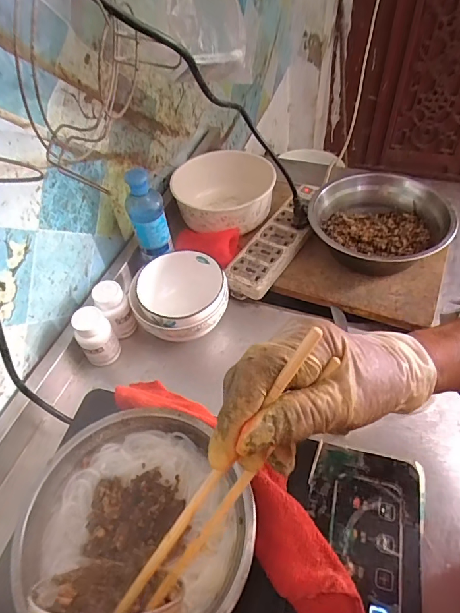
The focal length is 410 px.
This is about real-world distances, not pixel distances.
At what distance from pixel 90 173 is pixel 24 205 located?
0.108 meters

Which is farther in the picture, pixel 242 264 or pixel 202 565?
pixel 242 264

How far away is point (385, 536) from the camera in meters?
0.350

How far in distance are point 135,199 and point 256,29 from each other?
26.98 inches

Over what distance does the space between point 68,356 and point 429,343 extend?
0.422m

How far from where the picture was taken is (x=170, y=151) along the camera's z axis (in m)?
0.671

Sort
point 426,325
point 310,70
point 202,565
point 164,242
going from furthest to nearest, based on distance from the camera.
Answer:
point 310,70
point 164,242
point 426,325
point 202,565

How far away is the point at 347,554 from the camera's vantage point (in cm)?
34.3

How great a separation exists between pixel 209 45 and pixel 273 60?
0.814 metres

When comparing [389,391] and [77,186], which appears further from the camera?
[77,186]

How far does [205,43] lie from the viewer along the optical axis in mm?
415

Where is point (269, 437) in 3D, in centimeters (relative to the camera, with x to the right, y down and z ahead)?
(1.8, 5.8, 18.2)

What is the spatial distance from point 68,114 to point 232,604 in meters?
0.480

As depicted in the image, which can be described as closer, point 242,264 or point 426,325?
point 426,325

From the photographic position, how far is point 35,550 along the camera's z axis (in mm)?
325

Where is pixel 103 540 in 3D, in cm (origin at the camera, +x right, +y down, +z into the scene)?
(-10.0, 18.3, 32.0)

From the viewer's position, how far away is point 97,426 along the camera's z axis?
367 mm

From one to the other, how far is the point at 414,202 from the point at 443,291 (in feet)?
0.470

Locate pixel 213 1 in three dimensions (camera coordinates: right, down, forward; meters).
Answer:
(-0.016, -0.305, 0.407)

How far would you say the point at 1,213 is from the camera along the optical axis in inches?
15.60

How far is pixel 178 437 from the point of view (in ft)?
1.227

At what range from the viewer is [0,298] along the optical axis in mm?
416

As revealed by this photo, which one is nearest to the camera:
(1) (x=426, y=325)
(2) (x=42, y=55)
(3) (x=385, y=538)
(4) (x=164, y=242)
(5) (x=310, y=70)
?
(3) (x=385, y=538)
